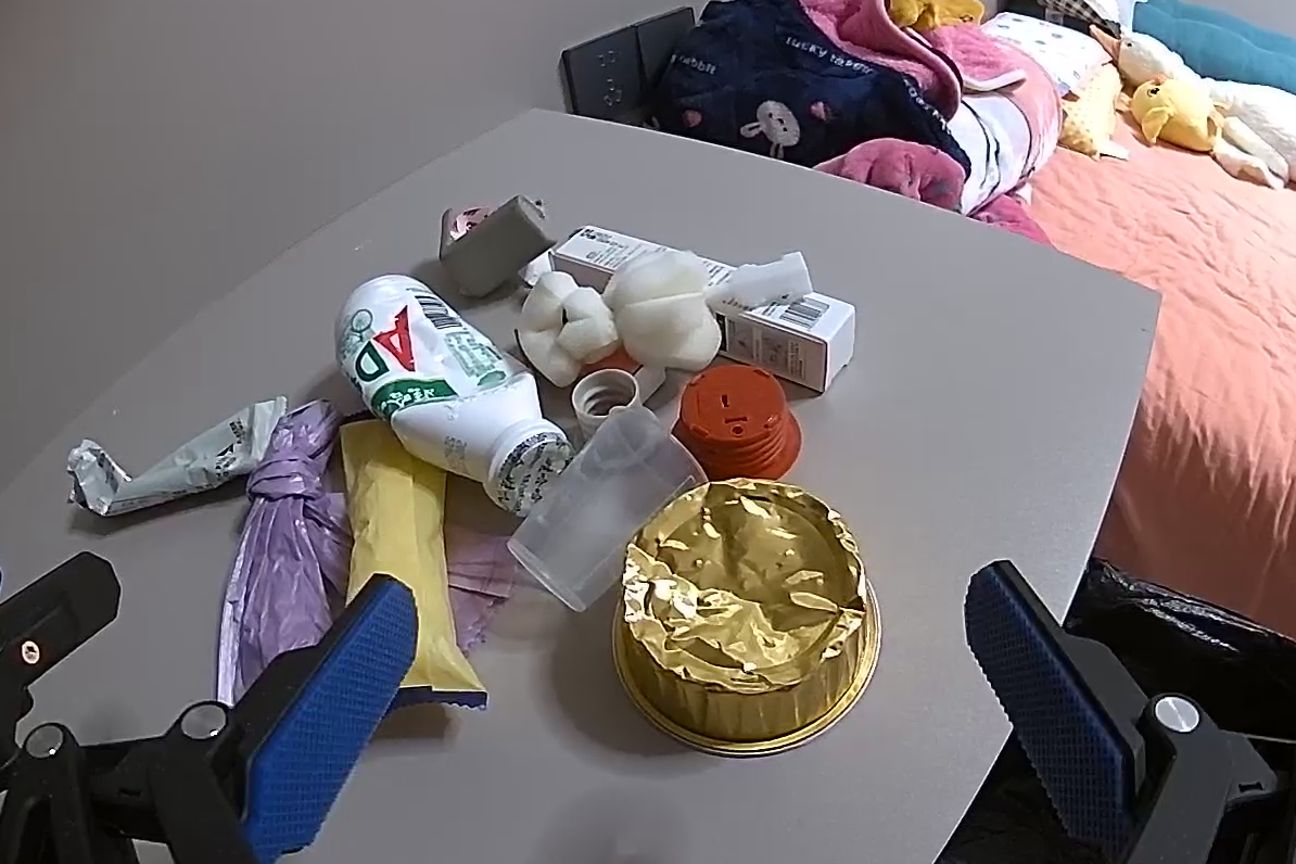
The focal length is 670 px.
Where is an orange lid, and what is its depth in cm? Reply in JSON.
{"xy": [742, 423], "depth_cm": 21.3}
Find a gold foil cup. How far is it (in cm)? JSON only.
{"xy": [748, 624], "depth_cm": 16.5}
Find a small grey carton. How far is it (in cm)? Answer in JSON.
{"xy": [495, 244], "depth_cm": 30.8}
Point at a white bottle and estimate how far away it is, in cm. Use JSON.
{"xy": [439, 375], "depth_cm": 24.8}
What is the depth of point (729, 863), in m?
0.145
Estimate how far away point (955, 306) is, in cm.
29.2
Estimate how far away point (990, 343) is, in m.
0.272
